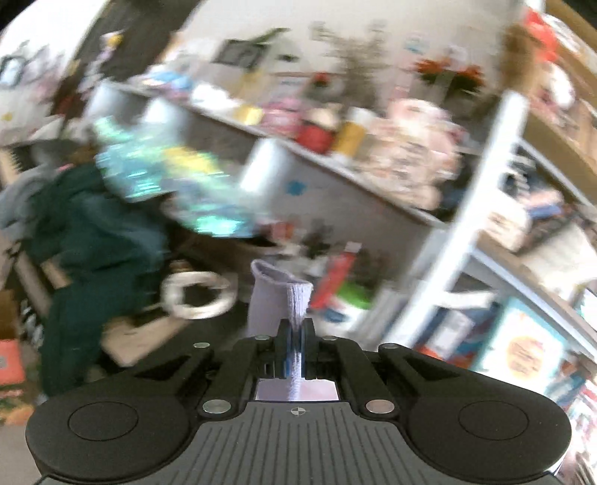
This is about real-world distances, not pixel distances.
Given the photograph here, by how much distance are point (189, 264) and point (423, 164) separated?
39.3 centimetres

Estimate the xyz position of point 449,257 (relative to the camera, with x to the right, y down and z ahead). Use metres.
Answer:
(0.244, 0.001, 0.408)

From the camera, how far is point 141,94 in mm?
599

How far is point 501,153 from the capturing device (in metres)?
0.359

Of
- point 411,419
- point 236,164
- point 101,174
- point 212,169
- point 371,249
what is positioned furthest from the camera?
point 236,164

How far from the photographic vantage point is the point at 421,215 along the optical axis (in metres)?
0.476

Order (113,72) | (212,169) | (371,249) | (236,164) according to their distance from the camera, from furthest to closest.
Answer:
(113,72), (236,164), (371,249), (212,169)

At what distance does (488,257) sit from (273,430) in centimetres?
60.8

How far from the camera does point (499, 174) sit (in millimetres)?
366

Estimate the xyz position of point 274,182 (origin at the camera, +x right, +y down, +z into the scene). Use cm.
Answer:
(-6.3, -18.7, 68.7)

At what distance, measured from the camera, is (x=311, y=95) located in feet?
2.072

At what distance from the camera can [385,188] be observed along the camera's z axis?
1.408 feet

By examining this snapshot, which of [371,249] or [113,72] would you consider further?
[113,72]

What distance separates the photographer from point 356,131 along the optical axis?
476 mm

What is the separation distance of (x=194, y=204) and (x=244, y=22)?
35.04 inches

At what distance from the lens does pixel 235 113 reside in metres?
0.557

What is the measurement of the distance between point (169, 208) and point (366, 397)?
38.6 cm

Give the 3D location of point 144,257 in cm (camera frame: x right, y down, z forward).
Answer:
(-18.7, 0.0, 30.0)

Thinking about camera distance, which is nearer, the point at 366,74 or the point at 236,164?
the point at 366,74

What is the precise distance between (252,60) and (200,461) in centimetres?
95.9

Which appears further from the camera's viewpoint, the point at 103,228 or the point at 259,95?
the point at 259,95

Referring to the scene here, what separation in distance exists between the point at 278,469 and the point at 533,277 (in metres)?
0.550

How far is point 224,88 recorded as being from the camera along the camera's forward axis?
74.6 centimetres
